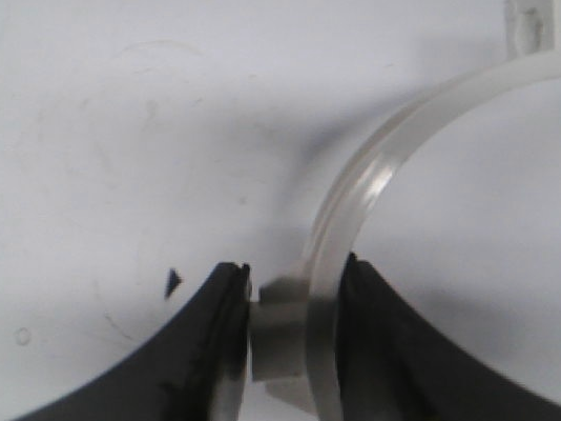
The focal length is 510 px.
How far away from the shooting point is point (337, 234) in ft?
0.389

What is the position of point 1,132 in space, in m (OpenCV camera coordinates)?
(-0.087, -0.024, 0.162)

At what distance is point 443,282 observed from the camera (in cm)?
17.2

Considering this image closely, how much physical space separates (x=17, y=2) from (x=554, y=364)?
20.9 cm

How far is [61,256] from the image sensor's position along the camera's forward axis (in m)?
0.167

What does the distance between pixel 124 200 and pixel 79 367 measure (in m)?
0.055

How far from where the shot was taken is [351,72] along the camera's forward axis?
0.164 metres

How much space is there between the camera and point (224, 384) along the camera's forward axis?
94mm

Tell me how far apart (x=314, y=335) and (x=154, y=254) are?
6.9 centimetres

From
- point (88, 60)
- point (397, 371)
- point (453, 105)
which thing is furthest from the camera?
point (88, 60)

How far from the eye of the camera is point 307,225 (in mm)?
169

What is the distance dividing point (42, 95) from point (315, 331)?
0.112m

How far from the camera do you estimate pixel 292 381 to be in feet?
0.404

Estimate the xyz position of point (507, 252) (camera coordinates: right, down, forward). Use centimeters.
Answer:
(7.5, 1.4, 17.1)

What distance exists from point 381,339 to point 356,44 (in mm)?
107

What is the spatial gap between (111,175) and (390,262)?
94 millimetres

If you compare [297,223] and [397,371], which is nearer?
[397,371]

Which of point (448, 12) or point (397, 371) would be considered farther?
point (448, 12)

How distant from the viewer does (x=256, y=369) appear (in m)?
0.122

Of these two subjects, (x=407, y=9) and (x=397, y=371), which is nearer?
(x=397, y=371)

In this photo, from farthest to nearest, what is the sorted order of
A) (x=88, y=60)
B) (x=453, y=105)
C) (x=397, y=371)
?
1. (x=88, y=60)
2. (x=453, y=105)
3. (x=397, y=371)

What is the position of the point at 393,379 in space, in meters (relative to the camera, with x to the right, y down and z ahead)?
(0.017, 0.025, 0.080)

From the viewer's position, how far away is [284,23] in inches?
6.36
